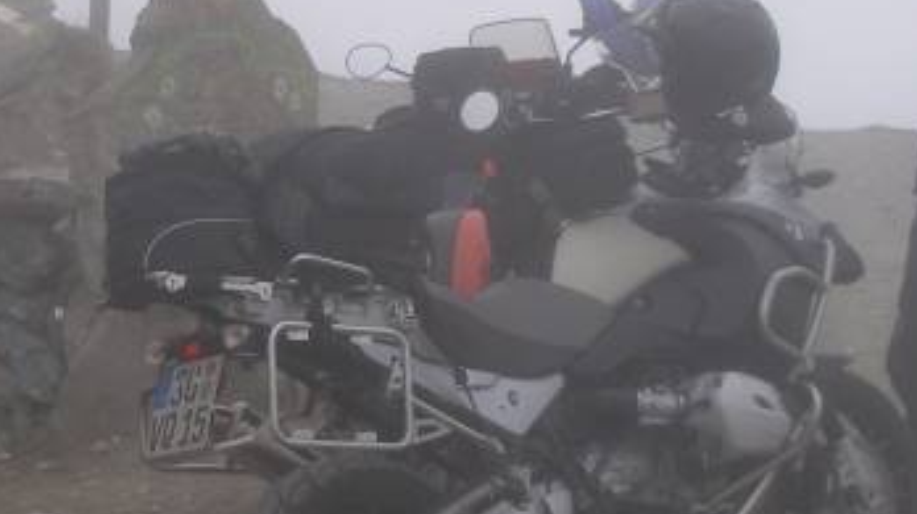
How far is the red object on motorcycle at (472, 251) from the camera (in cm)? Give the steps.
Edges: (472, 206), (468, 296)
Physical size ≈ 22.5 cm
Size in pixels = √((472 - 468)² + (296 - 206)²) = 90 px
Focal length ≈ 1970 px
Depth = focal length × physical size / size in pixels = 1970 × 22.5 / 90 = 492.5 cm
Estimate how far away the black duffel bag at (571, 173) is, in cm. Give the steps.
Edges: (504, 166), (637, 166)
Physical size ≈ 36.3 cm
Size in pixels = 637 - 504 = 133 px
Depth = focal length × physical size / size in pixels = 1970 × 36.3 / 133 = 537.7 cm
